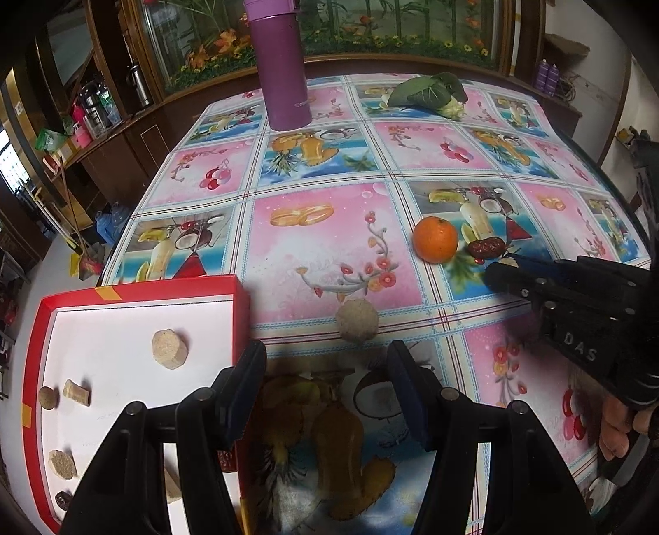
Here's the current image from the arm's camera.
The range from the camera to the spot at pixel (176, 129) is 996 mm.
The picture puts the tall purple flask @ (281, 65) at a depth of 231 mm.
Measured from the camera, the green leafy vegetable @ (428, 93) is 297 mm away.
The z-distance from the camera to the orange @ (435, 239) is 156 mm.
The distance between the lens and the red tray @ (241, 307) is 146 mm.
